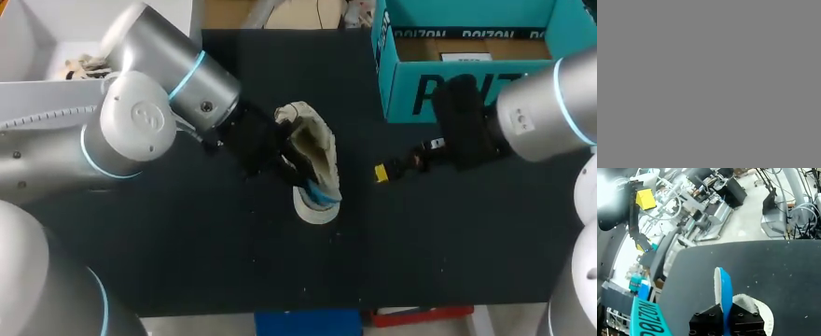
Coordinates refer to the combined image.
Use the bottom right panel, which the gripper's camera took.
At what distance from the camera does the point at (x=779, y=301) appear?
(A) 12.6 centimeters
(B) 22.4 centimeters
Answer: A
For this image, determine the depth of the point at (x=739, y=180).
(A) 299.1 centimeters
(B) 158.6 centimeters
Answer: A
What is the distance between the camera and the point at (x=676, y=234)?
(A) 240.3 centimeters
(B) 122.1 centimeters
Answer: B
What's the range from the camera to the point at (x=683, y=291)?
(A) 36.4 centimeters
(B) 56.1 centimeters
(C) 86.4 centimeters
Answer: A
